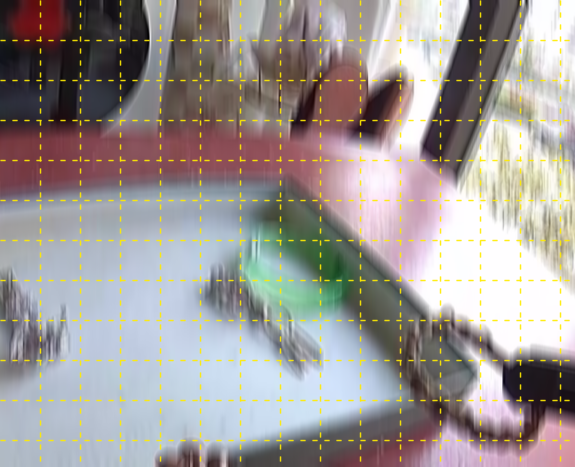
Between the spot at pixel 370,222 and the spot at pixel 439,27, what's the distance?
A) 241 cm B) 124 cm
B

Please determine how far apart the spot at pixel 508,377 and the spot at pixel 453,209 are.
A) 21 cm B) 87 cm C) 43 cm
C

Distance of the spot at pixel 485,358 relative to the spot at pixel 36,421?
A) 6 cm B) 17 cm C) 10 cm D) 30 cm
D

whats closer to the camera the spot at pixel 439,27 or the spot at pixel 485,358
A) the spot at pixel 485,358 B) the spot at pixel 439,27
A

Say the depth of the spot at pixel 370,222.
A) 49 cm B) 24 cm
A

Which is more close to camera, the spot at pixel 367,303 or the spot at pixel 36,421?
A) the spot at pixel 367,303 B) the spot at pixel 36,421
B

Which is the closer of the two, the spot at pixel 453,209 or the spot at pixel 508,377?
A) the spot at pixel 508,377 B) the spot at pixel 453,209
A

